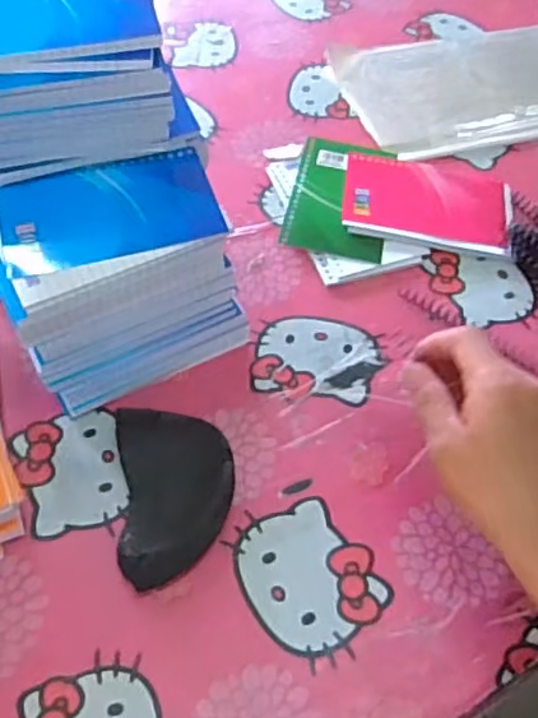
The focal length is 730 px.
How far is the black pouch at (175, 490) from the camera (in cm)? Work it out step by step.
Endpoints: (153, 409), (157, 591)
Physical size ≈ 10.8 cm
Apparent size = √((157 - 153)² + (591 - 409)²) = 182 px
Depth = focal length × physical size / apparent size = 730 × 10.8 / 182 = 43.3 cm
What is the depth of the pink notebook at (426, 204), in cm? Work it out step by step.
Endpoints: (342, 191), (509, 219)
Physical size ≈ 13.7 cm
Apparent size = √((509 - 342)² + (219 - 191)²) = 169 px
Depth = focal length × physical size / apparent size = 730 × 13.7 / 169 = 59.2 cm
